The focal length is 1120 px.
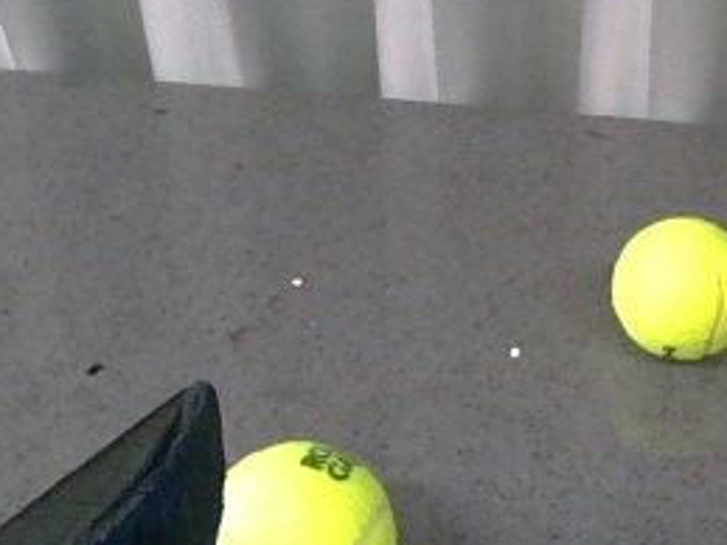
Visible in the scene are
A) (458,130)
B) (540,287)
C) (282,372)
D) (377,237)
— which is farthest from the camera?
(458,130)

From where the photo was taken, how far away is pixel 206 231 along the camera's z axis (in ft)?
2.058

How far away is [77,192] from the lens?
66.9 centimetres

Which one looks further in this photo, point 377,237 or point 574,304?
point 377,237

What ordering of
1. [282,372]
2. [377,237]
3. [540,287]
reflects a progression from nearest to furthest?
1. [282,372]
2. [540,287]
3. [377,237]

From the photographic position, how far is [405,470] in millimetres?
474

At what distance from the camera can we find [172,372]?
53.4 centimetres

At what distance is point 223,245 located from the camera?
0.616 m

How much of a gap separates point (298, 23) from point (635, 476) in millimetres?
421

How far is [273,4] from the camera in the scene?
0.753 metres

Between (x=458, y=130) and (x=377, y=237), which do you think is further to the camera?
(x=458, y=130)

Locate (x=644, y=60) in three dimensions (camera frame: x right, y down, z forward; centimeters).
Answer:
(17.8, -13.5, 69.1)

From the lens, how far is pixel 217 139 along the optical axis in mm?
712

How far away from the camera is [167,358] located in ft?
1.777

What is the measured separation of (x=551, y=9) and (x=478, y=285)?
0.227 meters

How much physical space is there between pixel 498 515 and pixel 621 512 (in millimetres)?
50

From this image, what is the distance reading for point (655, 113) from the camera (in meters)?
0.712

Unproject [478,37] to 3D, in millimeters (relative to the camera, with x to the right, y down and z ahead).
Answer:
(75, -152, 721)

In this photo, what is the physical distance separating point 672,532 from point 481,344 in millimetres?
138

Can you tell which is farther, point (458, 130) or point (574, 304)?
point (458, 130)

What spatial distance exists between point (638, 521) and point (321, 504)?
0.135 m

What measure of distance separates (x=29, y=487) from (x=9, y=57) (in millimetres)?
406

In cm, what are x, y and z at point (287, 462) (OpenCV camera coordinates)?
(-2.4, 6.4, 39.9)
